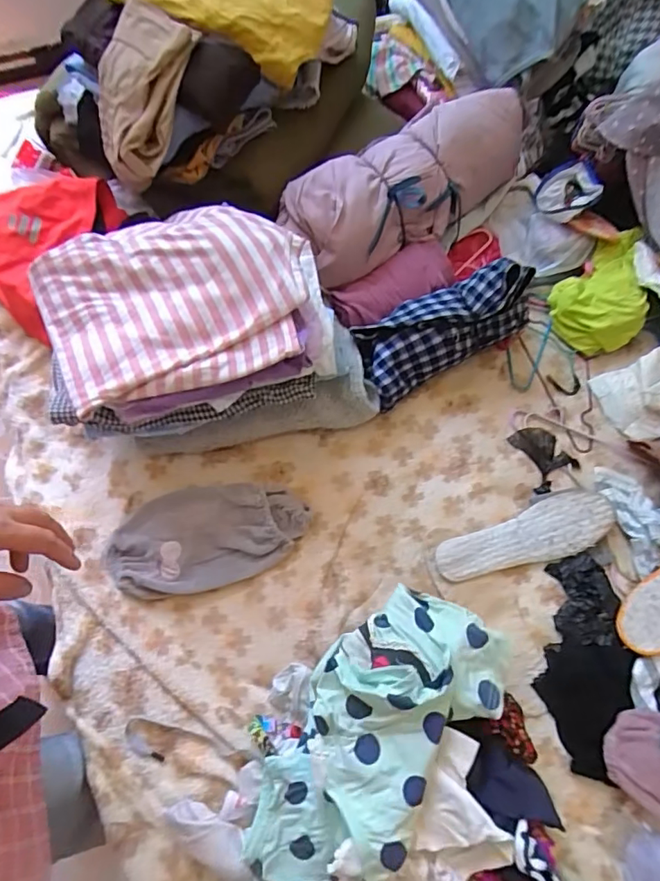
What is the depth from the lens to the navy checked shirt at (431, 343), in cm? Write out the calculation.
Edge pixels: (361, 362), (532, 278)
Actual size parallel to the image plane ≈ 28.8 cm
Size in the image = √((532 − 361)² + (362 − 278)²) = 191 px
Focal length ≈ 510 px
Distance = focal length × actual size ÷ size in the image = 510 × 28.8 ÷ 191 = 76.9 cm
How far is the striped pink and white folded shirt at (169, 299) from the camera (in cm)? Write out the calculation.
Edge pixels: (48, 336), (302, 270)
Actual size parallel to the image plane ≈ 32.1 cm
Size in the image = √((302 − 48)² + (336 − 270)²) = 262 px
Distance = focal length × actual size ÷ size in the image = 510 × 32.1 ÷ 262 = 62.5 cm
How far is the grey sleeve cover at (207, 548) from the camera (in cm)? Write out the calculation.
Edge pixels: (104, 560), (310, 515)
Actual size parallel to the image plane ≈ 28.8 cm
Size in the image = √((310 − 104)² + (560 − 515)²) = 211 px
Distance = focal length × actual size ÷ size in the image = 510 × 28.8 ÷ 211 = 69.6 cm
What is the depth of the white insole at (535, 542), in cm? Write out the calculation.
Edge pixels: (438, 574), (610, 506)
Actual size parallel to the image plane ≈ 25.7 cm
Size in the image = √((610 − 438)² + (574 − 506)²) = 185 px
Distance = focal length × actual size ÷ size in the image = 510 × 25.7 ÷ 185 = 70.8 cm
